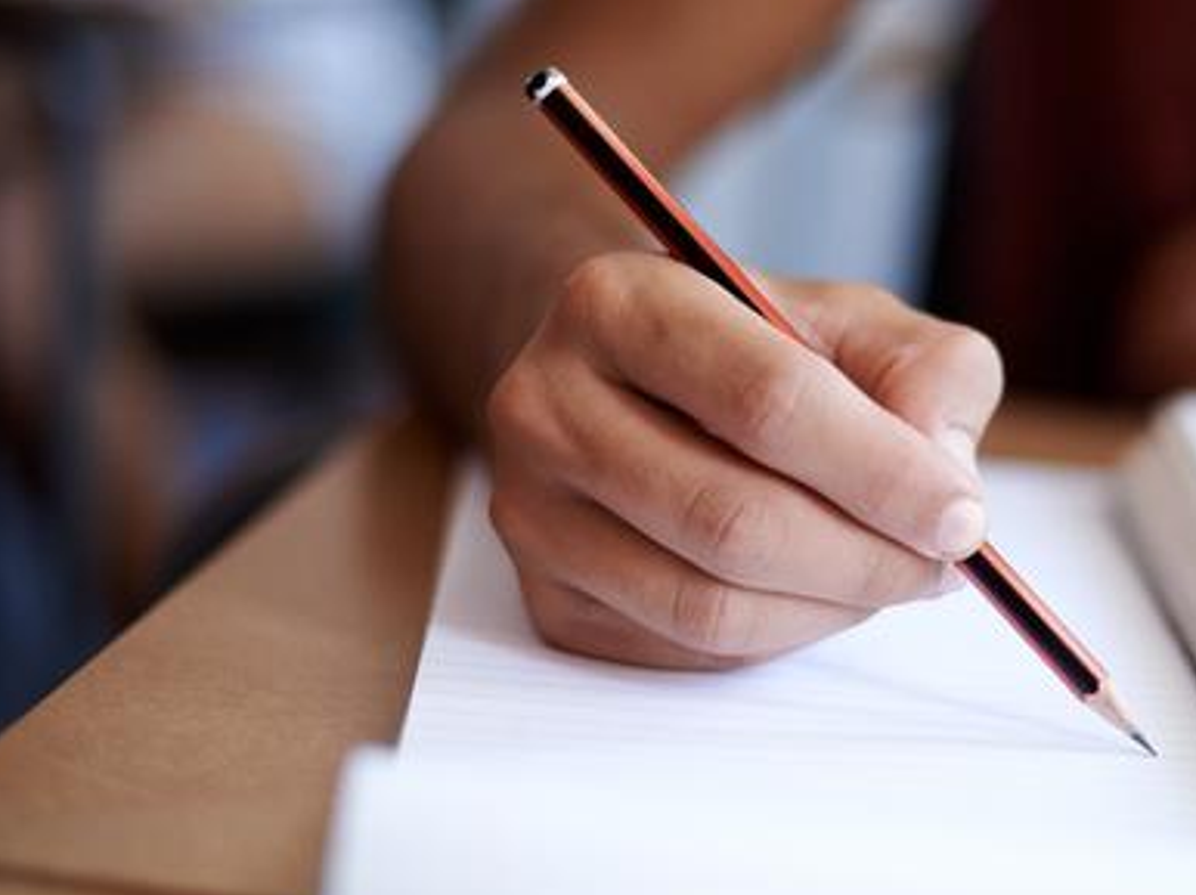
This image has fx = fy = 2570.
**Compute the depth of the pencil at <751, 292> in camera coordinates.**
46.6 centimeters

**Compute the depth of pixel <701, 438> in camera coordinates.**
45.8 centimeters

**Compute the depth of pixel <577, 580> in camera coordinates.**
46.3 centimeters

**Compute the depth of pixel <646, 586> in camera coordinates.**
45.8 centimeters

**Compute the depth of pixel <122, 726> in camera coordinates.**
44.9 centimeters

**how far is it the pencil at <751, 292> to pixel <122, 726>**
13.4 centimeters

